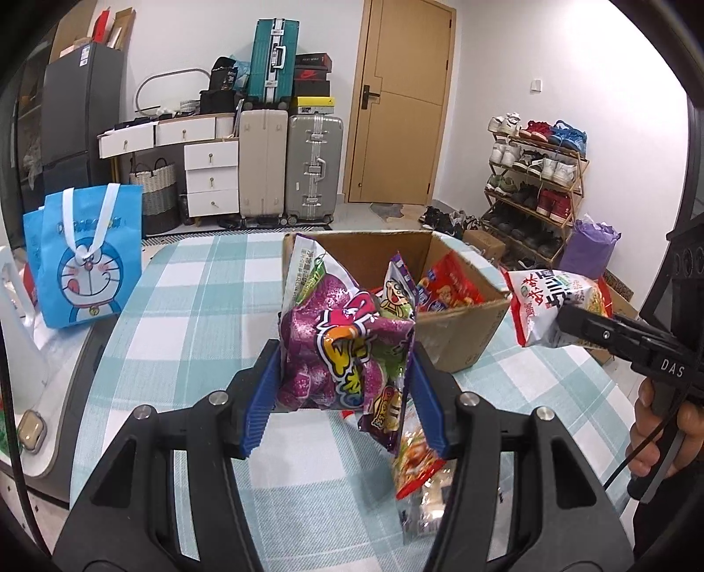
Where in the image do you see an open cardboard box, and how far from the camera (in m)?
(457, 328), 0.224 m

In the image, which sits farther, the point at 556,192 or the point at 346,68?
the point at 346,68

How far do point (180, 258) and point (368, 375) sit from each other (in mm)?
460

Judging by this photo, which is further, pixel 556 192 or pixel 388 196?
pixel 388 196

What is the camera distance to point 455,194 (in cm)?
235.0

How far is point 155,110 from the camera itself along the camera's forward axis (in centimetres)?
132.1

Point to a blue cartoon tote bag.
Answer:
(83,260)

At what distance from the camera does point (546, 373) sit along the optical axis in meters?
0.276

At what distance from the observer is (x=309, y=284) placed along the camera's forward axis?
0.377 feet

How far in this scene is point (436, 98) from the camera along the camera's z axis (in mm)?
2064

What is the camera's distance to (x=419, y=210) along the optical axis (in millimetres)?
2451

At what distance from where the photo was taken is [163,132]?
1.197 metres

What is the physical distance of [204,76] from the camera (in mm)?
1369

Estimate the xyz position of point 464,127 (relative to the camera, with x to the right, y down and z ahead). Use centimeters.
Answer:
(111.2, -135.3, 205.1)

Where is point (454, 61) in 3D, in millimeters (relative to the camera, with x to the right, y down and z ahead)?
(1080, -2082, 1862)

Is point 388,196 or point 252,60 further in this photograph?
point 388,196

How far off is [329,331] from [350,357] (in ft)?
0.042

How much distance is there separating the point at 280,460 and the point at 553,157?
5.918ft

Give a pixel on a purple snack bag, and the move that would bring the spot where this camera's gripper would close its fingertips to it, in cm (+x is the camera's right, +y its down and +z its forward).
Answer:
(339, 343), offset (-0.2, -1.0, -3.7)

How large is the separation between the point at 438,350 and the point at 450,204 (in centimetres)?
249.9
